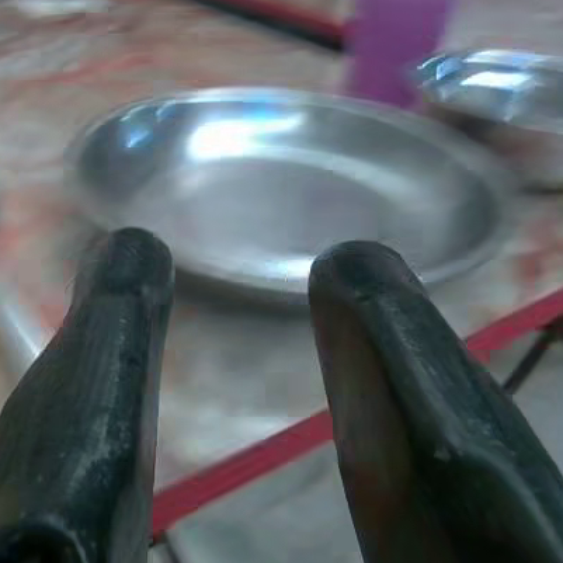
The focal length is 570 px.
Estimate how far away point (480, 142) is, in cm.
29.3
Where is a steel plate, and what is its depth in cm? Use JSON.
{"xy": [289, 188], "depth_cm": 29.9}
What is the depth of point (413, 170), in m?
0.295
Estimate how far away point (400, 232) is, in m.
0.268
